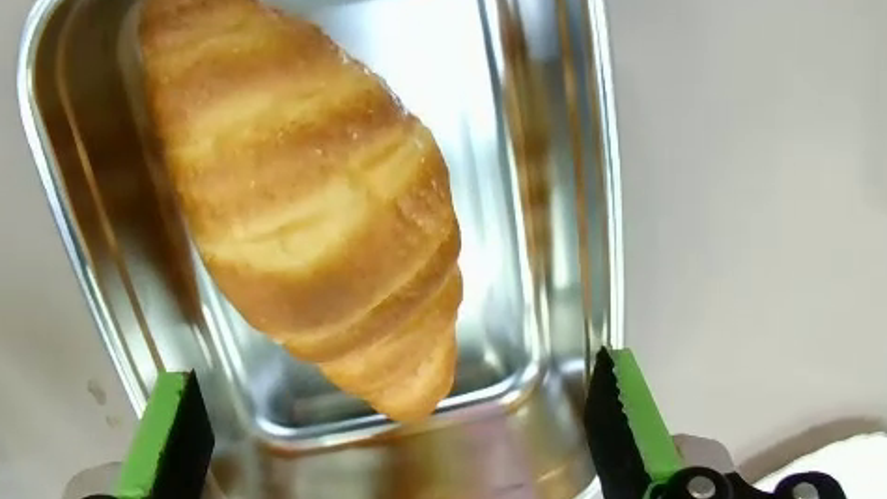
gripper opening for the croissant: 2.5 inches.
the croissant depth: 6.2 inches.
est. length of the croissant: 4.8 inches.
the container depth (from camera): 6.4 inches.
